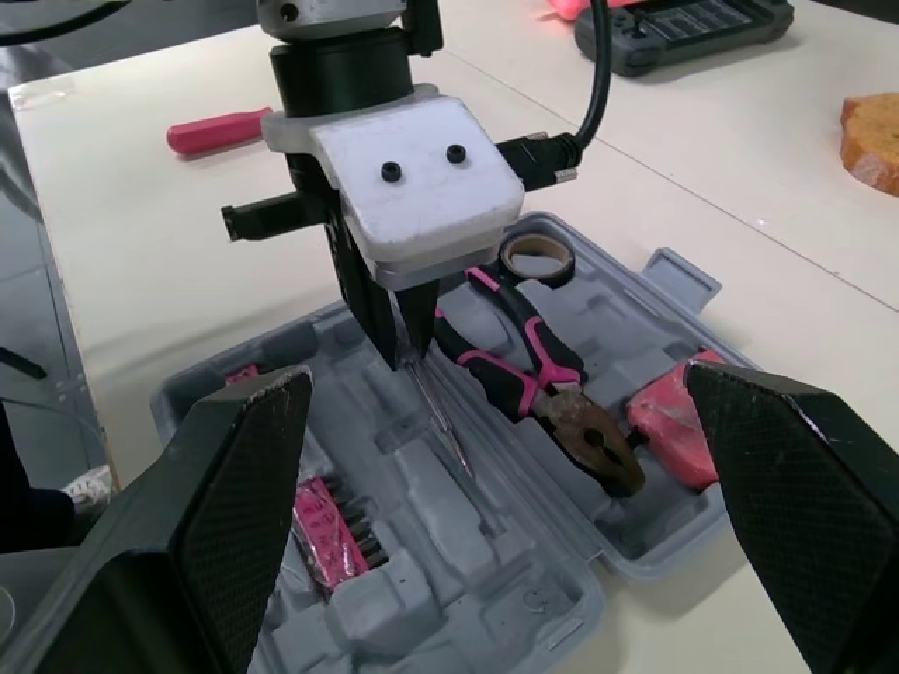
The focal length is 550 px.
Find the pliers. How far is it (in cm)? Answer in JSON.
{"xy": [585, 428], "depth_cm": 24.7}
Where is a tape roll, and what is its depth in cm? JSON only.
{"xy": [526, 246], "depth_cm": 34.0}
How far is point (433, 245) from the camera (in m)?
0.144
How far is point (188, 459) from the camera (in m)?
0.065
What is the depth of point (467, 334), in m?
0.293
